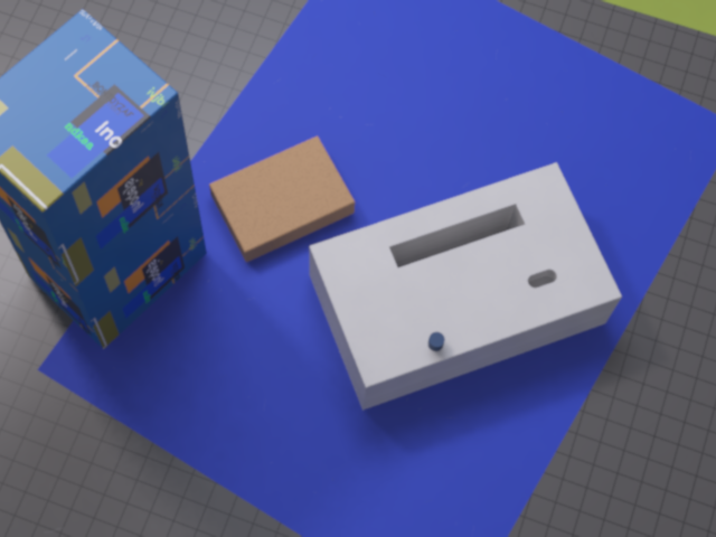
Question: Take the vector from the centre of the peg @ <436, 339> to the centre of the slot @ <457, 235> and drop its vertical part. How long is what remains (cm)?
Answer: 8.5 centimeters

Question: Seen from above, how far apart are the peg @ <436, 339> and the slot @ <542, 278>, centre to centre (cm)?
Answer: 9.3 centimeters

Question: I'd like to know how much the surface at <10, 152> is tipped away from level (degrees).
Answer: 0°

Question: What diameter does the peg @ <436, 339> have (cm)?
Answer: 1.1 centimeters

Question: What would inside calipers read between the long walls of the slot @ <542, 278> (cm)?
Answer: 1.1 centimeters

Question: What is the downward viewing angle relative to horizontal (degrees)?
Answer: 68°

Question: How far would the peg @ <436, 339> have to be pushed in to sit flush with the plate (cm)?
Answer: 1.0 centimeters

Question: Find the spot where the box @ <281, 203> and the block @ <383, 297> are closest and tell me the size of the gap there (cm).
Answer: 3.0 centimeters

